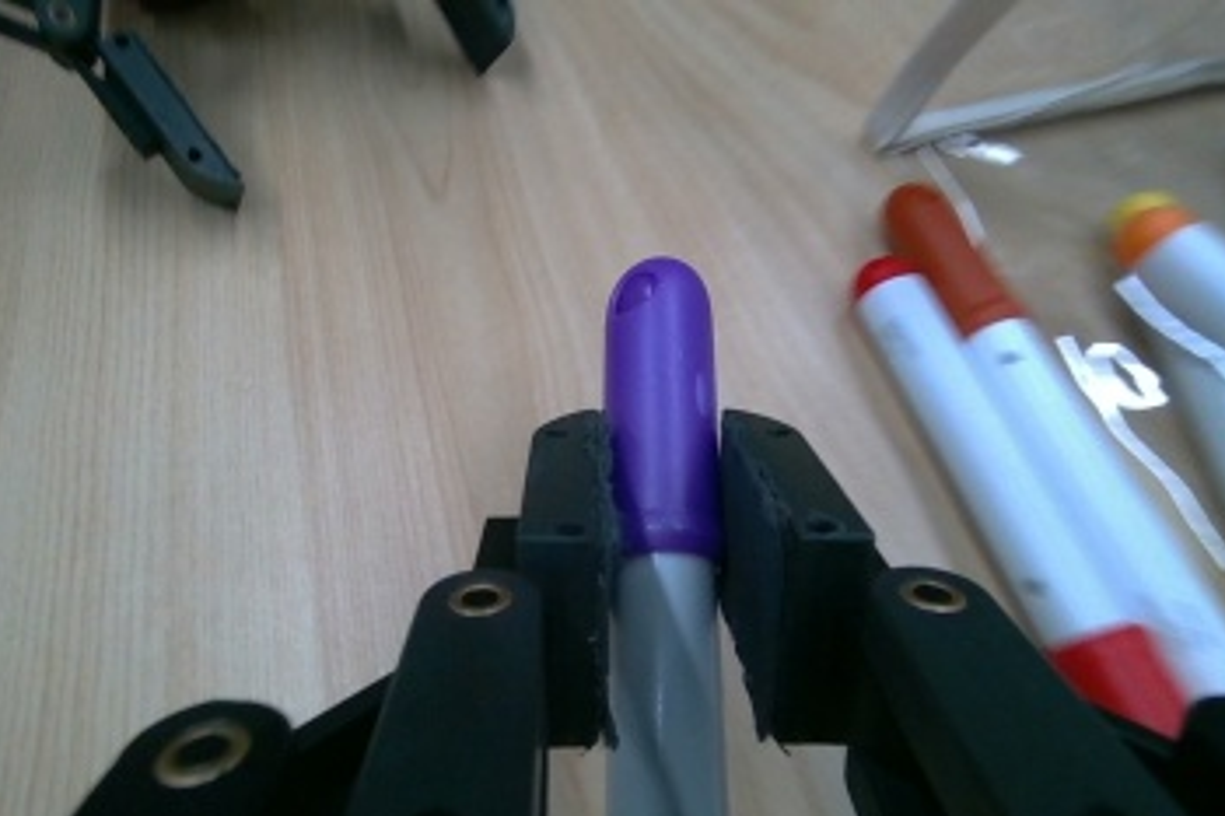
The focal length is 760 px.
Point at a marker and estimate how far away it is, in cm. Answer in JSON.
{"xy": [666, 775], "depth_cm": 7.8}
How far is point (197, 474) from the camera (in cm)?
15.6
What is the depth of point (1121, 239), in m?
0.162
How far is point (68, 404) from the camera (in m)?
0.166
